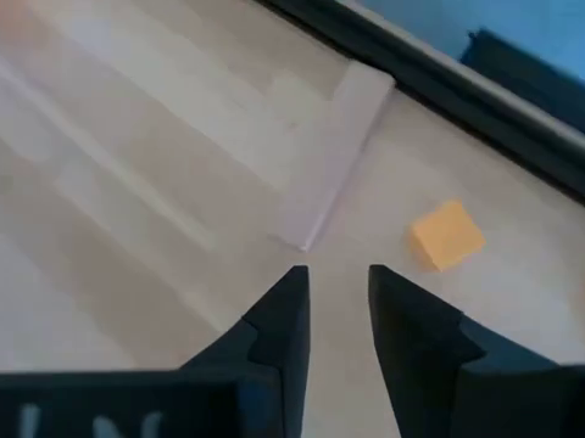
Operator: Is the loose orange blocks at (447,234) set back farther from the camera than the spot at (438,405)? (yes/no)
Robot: Yes.
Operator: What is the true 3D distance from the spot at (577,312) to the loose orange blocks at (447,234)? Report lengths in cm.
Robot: About 9.1 centimetres.
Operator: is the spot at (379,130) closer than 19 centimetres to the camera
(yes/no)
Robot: No.
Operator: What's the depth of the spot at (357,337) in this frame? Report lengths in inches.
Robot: About 9.3 inches.
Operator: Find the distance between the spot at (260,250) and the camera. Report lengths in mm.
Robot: About 257 millimetres.
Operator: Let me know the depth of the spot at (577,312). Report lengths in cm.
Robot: About 21.6 centimetres.
